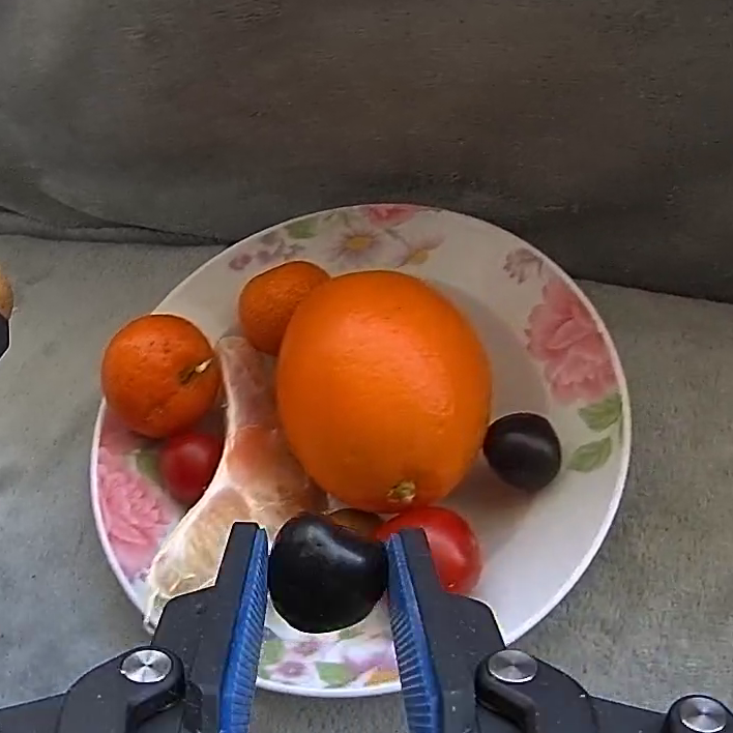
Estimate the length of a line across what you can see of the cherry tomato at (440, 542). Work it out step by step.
Actual size ~ 2.6 cm
Endpoints: (401, 514), (481, 572)
Size in the image = sqrt((481 - 401)**2 + (572 - 514)**2) = 99 px
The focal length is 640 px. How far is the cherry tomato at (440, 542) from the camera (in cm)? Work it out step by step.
Distance from the camera = focal length * actual size / size in the image = 640 * 2.6 / 99 = 16.8 cm
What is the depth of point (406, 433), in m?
0.16
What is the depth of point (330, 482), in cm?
17.3
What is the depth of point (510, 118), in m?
0.19
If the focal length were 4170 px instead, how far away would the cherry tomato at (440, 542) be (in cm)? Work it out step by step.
Distance from the camera = focal length * actual size / size in the image = 4170 * 2.6 / 99 = 109.5 cm
